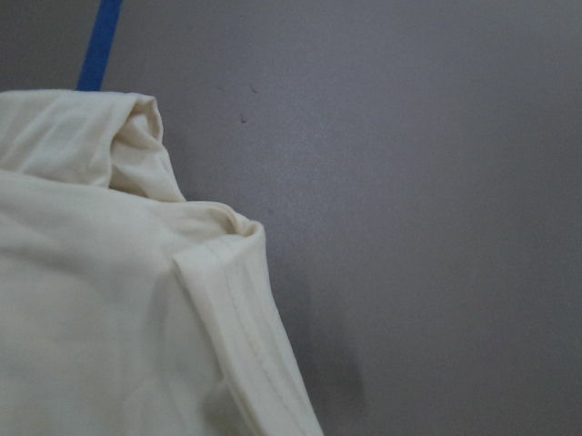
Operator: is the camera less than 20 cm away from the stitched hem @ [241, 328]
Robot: yes
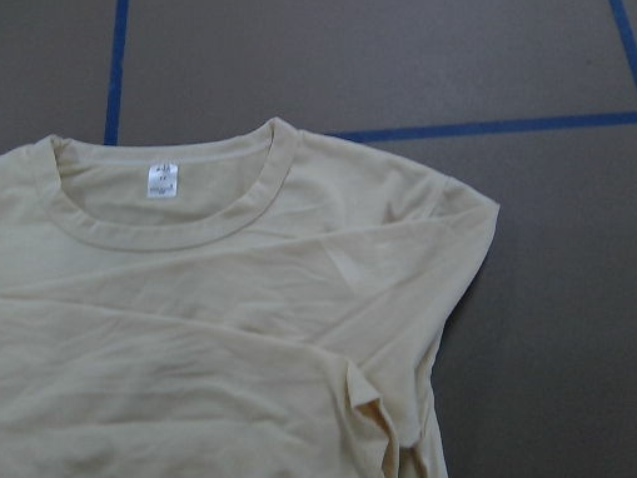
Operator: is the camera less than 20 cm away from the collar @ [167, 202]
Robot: no
